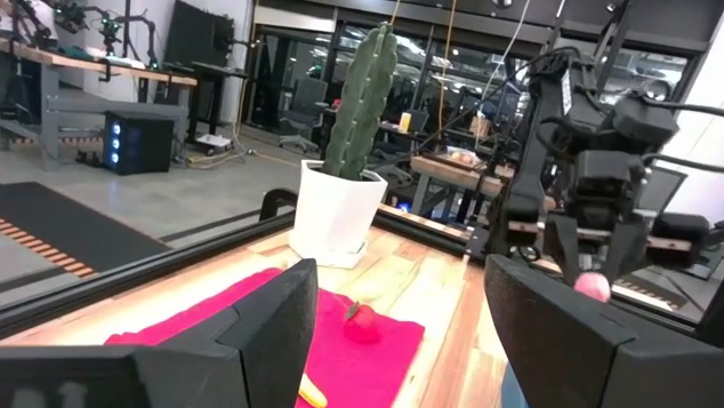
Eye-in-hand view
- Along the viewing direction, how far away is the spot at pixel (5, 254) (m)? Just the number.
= 1.7
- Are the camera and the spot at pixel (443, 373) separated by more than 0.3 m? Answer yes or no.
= Yes.
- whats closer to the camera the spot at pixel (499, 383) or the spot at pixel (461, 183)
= spot at pixel (499, 383)
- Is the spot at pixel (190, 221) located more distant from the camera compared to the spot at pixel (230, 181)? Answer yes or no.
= No.
